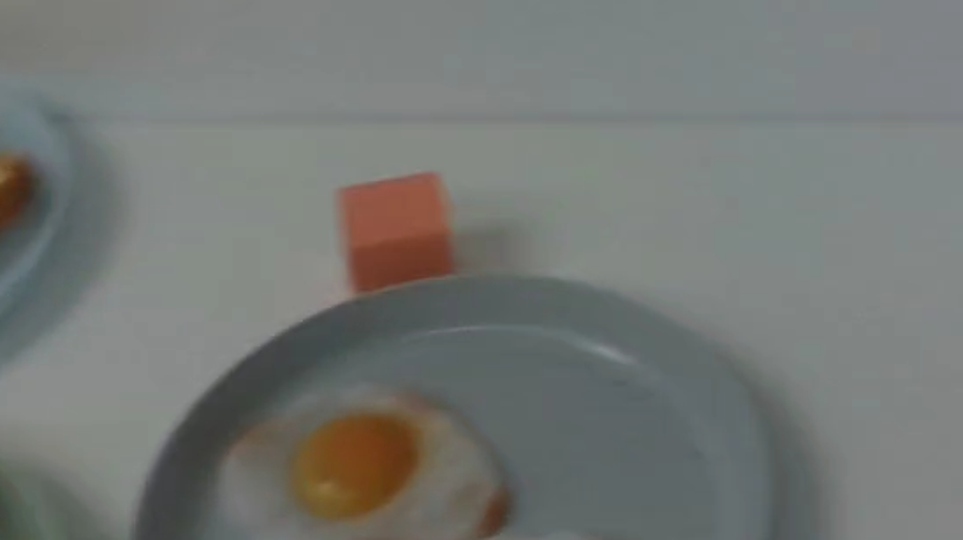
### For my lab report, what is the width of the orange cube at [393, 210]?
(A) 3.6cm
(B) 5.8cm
(A)

